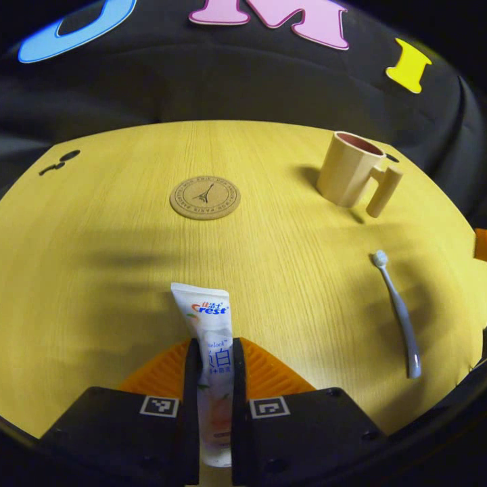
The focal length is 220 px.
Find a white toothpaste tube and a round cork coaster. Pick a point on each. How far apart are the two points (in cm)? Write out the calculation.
White toothpaste tube: at (205, 303), depth: about 14.5 cm
Round cork coaster: at (205, 197), depth: about 27.4 cm
Difference across the image: about 11.9 cm
Depth difference = 27.4 - 14.5 = 12.9 cm
Straight-line distance = sqrt(difference across the image^2 + depth difference^2) = sqrt(11.9^2 + 12.9^2) = 17.6 cm
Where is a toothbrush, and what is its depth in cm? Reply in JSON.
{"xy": [379, 258], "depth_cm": 21.0}
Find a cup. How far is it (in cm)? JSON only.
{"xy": [349, 170], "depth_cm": 22.6}
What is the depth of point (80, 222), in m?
0.245
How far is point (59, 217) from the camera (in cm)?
25.0
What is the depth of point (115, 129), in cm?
44.9
